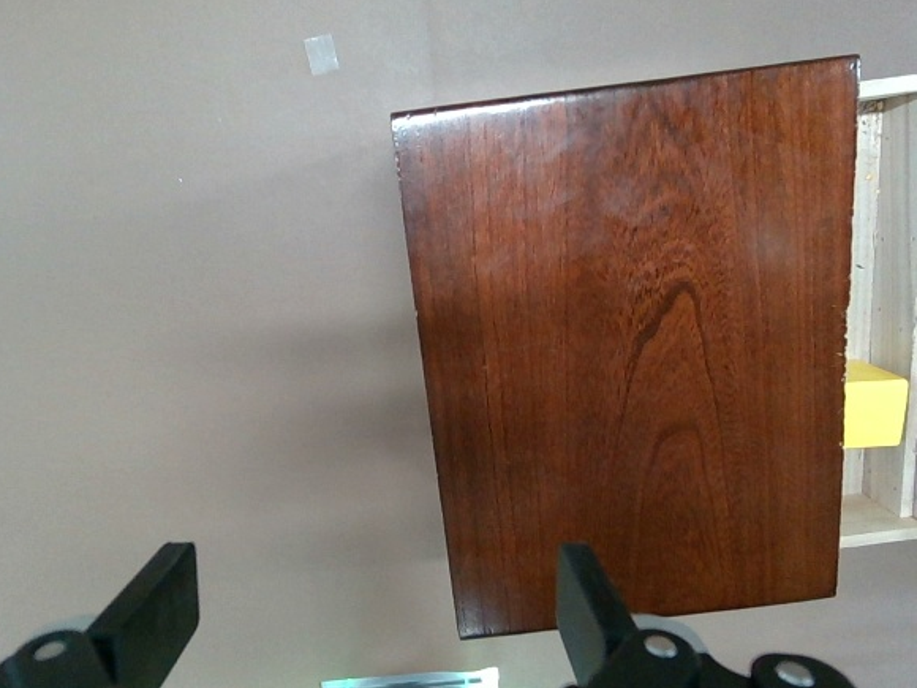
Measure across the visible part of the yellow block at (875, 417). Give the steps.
Actual size: about 5.7 cm
Edges: (874, 447), (877, 366)
Size in pixels = sqrt((877 - 874)^2 + (447 - 366)^2) = 81 px
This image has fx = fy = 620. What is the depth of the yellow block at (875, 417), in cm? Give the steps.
Depth = focal length * actual size / size in pixels = 620 * 5.7 / 81 = 43.6 cm
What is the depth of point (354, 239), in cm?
55.5
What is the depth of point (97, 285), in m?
0.564
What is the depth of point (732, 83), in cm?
32.9
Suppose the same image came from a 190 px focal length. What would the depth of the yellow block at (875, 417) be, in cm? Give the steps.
Depth = focal length * actual size / size in pixels = 190 * 5.7 / 81 = 13.4 cm
